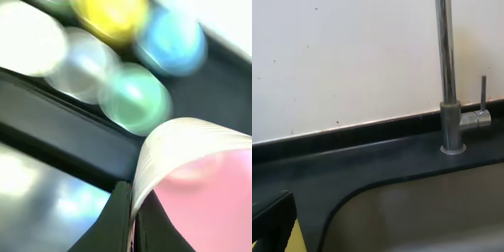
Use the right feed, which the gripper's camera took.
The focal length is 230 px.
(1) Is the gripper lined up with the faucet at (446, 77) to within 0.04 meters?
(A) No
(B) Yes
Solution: (A)
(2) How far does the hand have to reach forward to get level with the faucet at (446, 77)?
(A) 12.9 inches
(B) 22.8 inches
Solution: (A)
